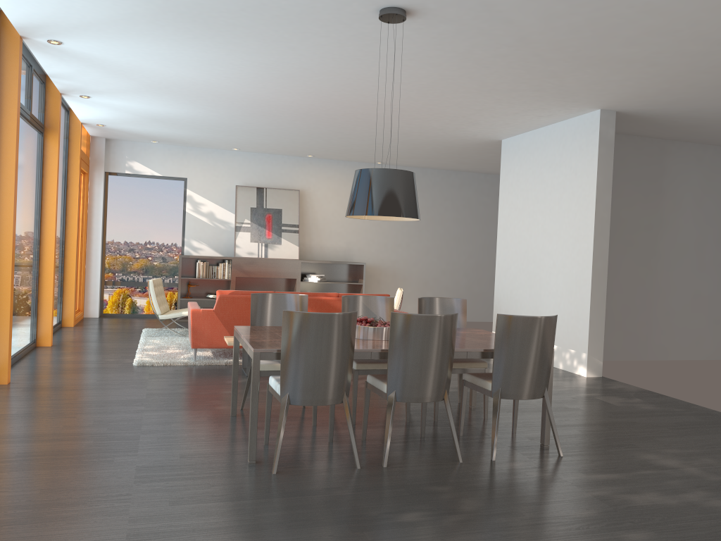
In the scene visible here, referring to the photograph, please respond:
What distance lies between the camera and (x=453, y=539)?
295 centimetres

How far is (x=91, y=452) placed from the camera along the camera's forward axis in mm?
3933

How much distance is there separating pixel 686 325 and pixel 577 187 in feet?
10.2

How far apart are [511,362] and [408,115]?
15.3 feet

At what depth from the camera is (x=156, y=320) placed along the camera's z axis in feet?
36.1

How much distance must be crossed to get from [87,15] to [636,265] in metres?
7.43

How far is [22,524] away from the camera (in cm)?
290

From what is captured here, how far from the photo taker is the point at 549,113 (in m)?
7.60

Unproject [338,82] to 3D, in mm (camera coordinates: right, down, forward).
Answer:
(-238, -1951, 6686)

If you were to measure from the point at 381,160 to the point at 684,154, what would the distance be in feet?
17.2

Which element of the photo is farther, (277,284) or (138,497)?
(277,284)

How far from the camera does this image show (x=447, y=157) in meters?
11.3

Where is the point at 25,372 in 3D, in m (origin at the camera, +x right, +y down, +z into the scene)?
(-3.31, 1.07, 6.18)

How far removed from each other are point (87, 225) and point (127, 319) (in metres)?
1.77

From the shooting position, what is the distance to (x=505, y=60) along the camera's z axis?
5.68m

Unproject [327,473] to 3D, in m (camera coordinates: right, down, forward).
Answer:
(-0.20, 1.25, 3.75)

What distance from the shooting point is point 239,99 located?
7.65 meters

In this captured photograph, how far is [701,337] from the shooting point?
9167 millimetres

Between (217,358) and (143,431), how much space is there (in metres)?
2.87

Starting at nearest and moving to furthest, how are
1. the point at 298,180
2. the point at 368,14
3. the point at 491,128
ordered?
the point at 368,14, the point at 491,128, the point at 298,180

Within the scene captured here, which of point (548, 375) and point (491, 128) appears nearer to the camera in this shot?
point (548, 375)

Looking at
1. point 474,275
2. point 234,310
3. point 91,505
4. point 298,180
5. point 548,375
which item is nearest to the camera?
point 91,505

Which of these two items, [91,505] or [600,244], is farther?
[600,244]
